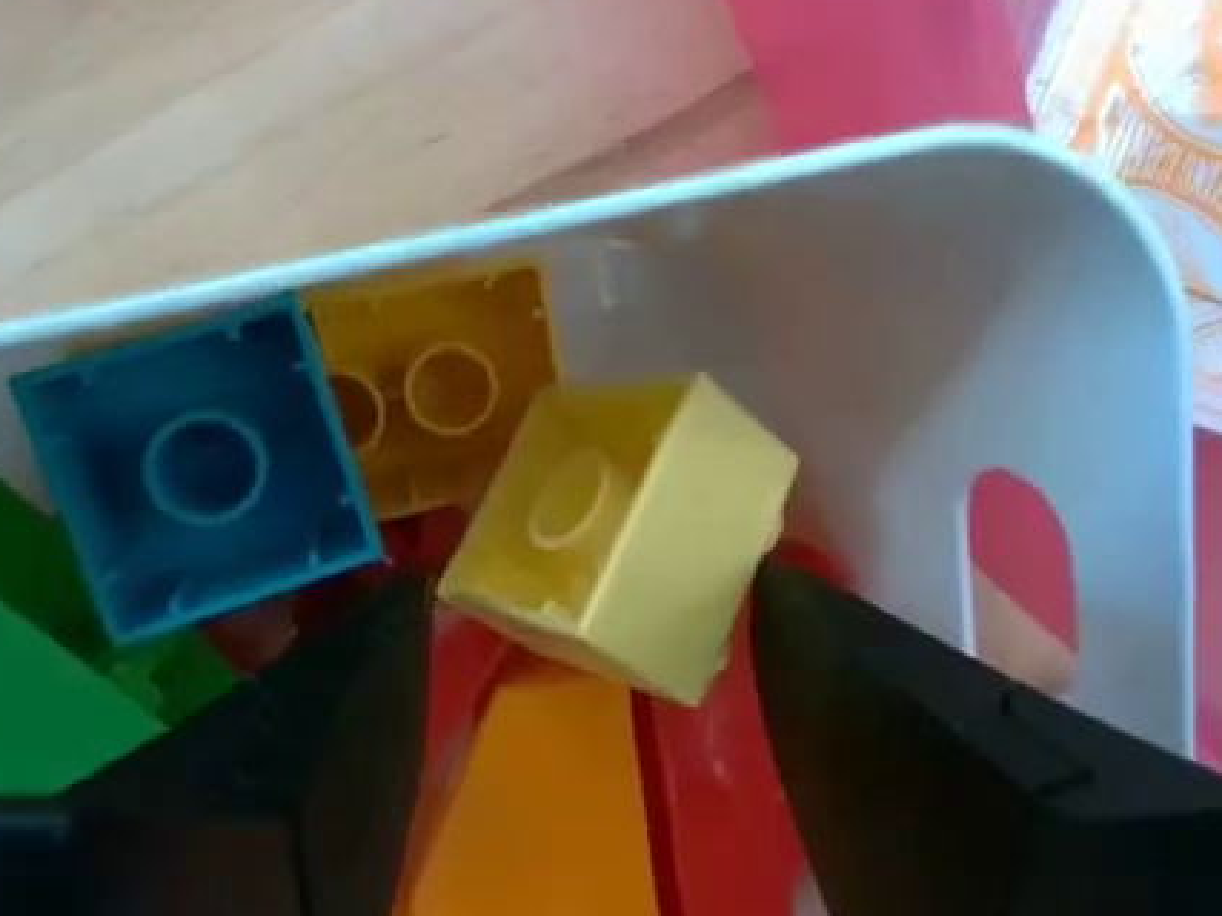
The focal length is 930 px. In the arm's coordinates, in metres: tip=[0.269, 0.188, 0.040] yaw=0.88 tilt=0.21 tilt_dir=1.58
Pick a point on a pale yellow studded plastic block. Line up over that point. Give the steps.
Pale yellow studded plastic block: pixel (619, 536)
Going straight down, the gripper lands at: (599, 600)
Offset right in the image ≈ 0.000 m
Offset up in the image ≈ 0.011 m
Image right, in the arm's axes = (cos(yaw), sin(yaw)) = (cos(0.88), sin(0.88)) = (0.637, 0.771)
Image up, in the arm's axes = (-sin(yaw), cos(yaw)) = (-0.771, 0.637)
Move = offset right · image right + offset up · image up = 0.000 · (0.637, 0.771) + 0.011 · (-0.771, 0.637) = (-0.008, 0.007) m
Target = tip + move = (0.269, 0.188) + (-0.008, 0.007) = (0.261, 0.195) m
Distance to move = √((-0.008)² + 0.007²) = 0.011 m
Already lined up (within 0.02 m)? 0.011 < 0.02, so yes
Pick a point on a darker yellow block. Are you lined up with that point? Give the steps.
Darker yellow block: pixel (427, 379)
Going straight down, the gripper lands at: (599, 600)
Offset right in the image ≈ -0.018 m
Offset up in the image ≈ 0.023 m
Image right, in the arm's axes = (cos(yaw), sin(yaw)) = (cos(0.88), sin(0.88)) = (0.637, 0.771)
Image up, in the arm's axes = (-sin(yaw), cos(yaw)) = (-0.771, 0.637)
Move = offset right · image right + offset up · image up = -0.018 · (0.637, 0.771) + 0.023 · (-0.771, 0.637) = (-0.029, 0.001) m
Target = tip + move = (0.269, 0.188) + (-0.029, 0.001) = (0.240, 0.189) m
Distance to move = √((-0.029)² + 0.001²) = 0.029 m
Lined up (within 0.02 m)? 0.029 ≥ 0.02, so no
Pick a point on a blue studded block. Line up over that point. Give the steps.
Blue studded block: pixel (198, 468)
Going straight down, the gripper lands at: (599, 600)
Offset right in the image ≈ -0.046 m
Offset up in the image ≈ 0.016 m
Image right, in the arm's axes = (cos(yaw), sin(yaw)) = (cos(0.88), sin(0.88)) = (0.637, 0.771)
Image up, in the arm's axes = (-sin(yaw), cos(yaw)) = (-0.771, 0.637)
Move = offset right · image right + offset up · image up = -0.046 · (0.637, 0.771) + 0.016 · (-0.771, 0.637) = (-0.042, -0.025) m
Target = tip + move = (0.269, 0.188) + (-0.042, -0.025) = (0.227, 0.163) m
Distance to move = √((-0.042)² + (-0.025)²) = 0.049 m
Already lined up (within 0.02 m)? 0.049 ≥ 0.02, so no
